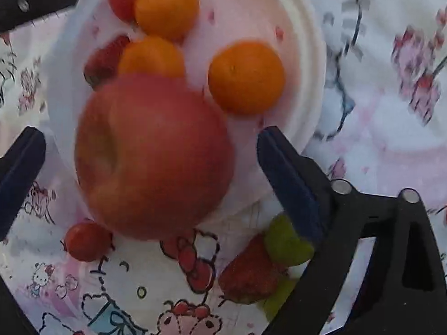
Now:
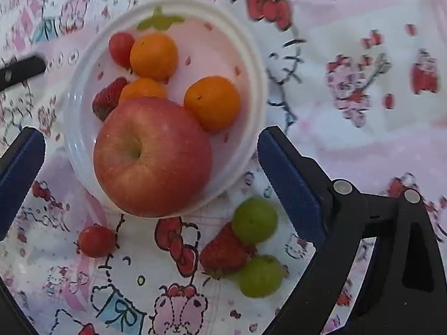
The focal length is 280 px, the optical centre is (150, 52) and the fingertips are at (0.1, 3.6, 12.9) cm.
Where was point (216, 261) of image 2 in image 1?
[242, 286]
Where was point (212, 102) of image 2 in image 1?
[246, 75]
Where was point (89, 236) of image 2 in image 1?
[79, 236]
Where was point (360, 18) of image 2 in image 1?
out of view
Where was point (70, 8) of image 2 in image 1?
out of view
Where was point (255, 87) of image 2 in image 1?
[308, 59]
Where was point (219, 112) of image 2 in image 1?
[255, 89]
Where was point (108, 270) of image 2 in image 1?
[101, 276]
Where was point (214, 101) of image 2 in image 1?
[249, 74]
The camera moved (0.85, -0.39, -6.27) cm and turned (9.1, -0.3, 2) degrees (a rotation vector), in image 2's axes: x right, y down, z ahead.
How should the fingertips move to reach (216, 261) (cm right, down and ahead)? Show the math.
In image 1: (242, 286)
Lens distortion: too large to triangulate
Estimated depth ≈ 14.2 cm
Right of the camera ≈ 4.3 cm
Down from the camera ≈ 13.7 cm
Offset = (right, down, depth) − fingertips = (4.3, 13.7, 14.2) − (0.1, 3.6, 12.9) = (4.2, 10.1, 1.3) cm
Between the fingers? no
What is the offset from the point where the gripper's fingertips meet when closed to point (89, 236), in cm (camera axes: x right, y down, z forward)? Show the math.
In image 1: (79, 236)
Lens distortion: significant, but it mostly cancels in the depth
Without the rotation = (79, 236) rotated by (-9.1, 0.3, -2) degrees = (79, 310)
Parallax in y = 310 − 236 = 74 px
Pixels from centre = 310 − 52 = 258 px
Depth = (focal length × move down − pixels from centre × move ahead) / parallax = (280 × (-0.39) − 258 × (-6.27)) / 74 = (-109.2 − (-1617.66)) / 74 = 1508.46 / 74 = 20.4 cm
Right of the camera ≈ -5.4 cm
Down from the camera ≈ 16.3 cm
Offset = (right, down, depth) − fingertips = (-5.4, 16.3, 20.4) − (0.1, 3.6, 12.9) = (-5.5, 12.7, 7.5) cm
Between the fingers? no
